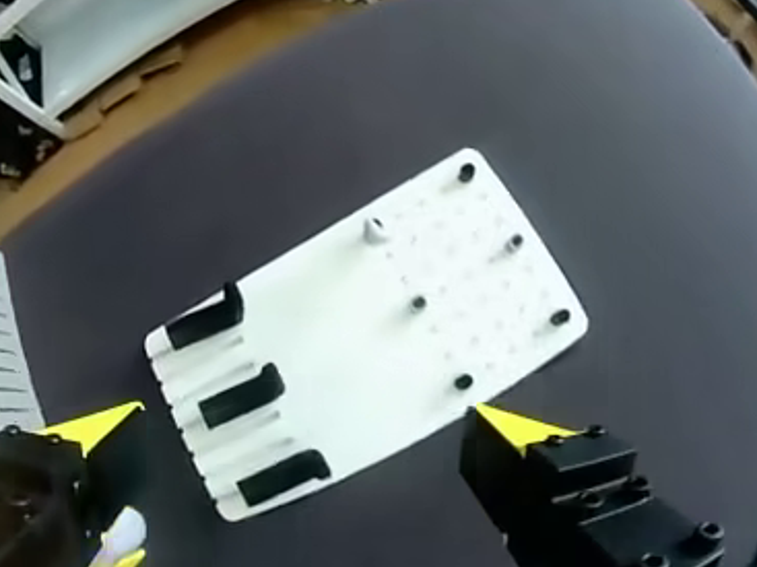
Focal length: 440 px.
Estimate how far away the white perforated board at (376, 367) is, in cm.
31.2
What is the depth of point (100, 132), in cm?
136.8
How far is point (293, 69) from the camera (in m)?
0.369
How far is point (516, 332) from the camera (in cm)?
27.3
